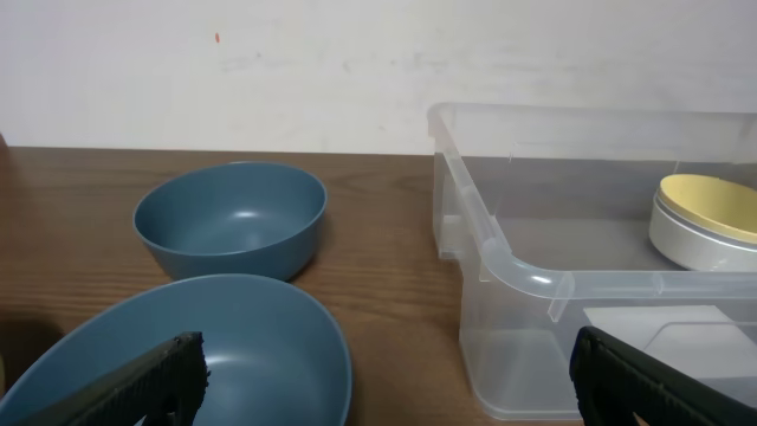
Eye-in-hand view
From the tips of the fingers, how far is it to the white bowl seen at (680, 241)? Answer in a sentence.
The fingertips are 15.3 inches from the white bowl seen at (680, 241).
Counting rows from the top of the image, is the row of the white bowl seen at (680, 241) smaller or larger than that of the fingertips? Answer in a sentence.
The row number is smaller for the white bowl seen at (680, 241).
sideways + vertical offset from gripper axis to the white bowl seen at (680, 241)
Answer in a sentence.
The alignment correction needed for the white bowl seen at (680, 241) in the gripper frame is 11.2 inches to the right and 4.3 inches down.
